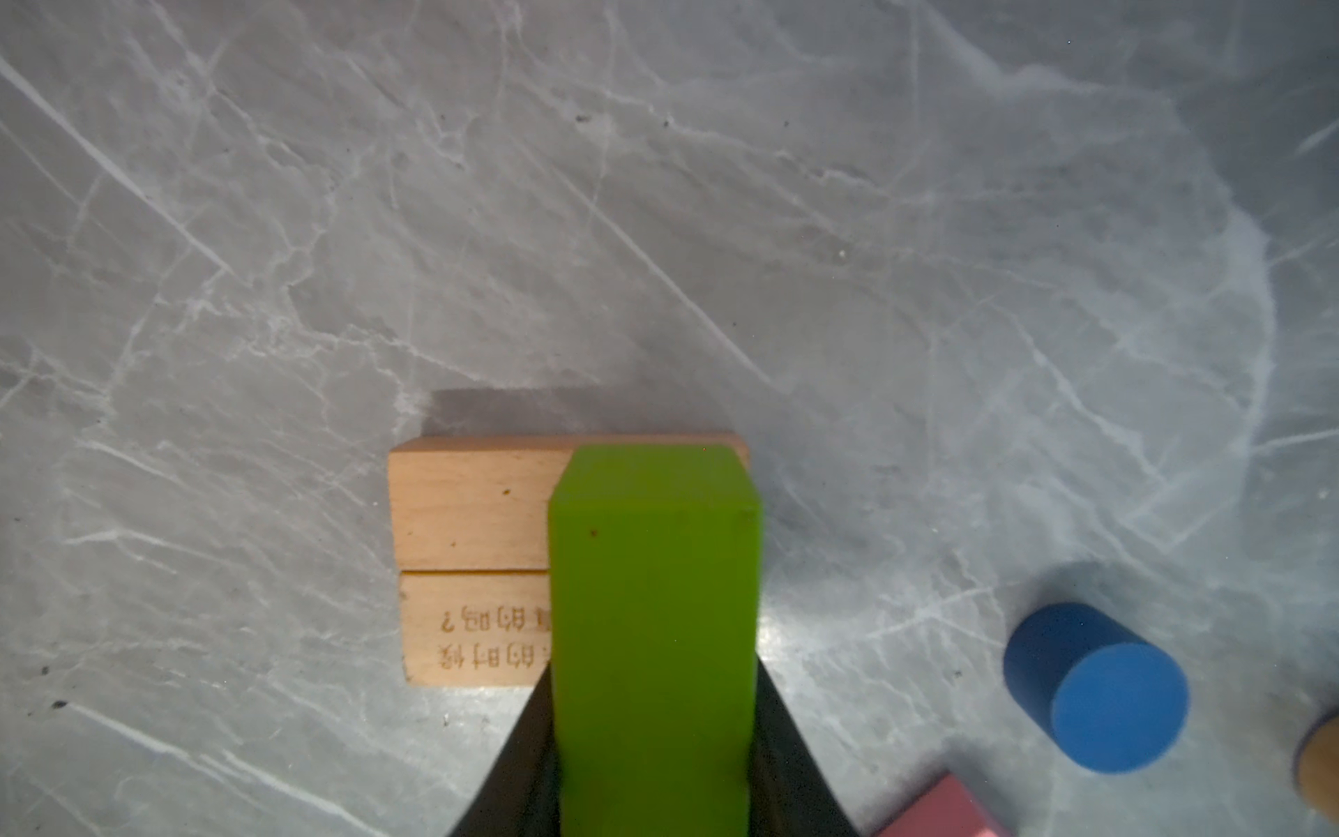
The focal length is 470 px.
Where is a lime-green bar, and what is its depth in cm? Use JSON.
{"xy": [653, 510], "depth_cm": 6.5}
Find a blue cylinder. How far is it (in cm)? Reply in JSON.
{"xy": [1099, 687], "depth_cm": 10.2}
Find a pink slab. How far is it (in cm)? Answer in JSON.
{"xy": [946, 800], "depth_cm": 11.7}
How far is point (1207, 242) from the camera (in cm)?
10.5
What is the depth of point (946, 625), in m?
0.116
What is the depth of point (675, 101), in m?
0.102
